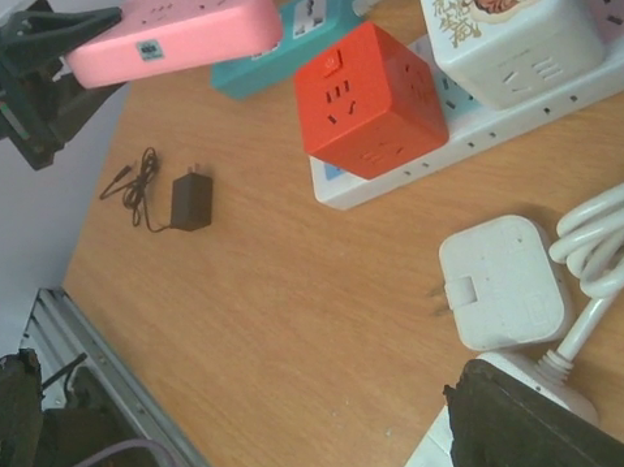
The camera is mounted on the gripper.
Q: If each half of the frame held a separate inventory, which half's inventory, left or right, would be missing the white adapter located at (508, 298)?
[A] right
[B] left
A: [B] left
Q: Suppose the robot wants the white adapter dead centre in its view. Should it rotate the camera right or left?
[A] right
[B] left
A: [A] right
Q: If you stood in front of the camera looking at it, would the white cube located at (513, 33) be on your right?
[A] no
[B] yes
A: [A] no
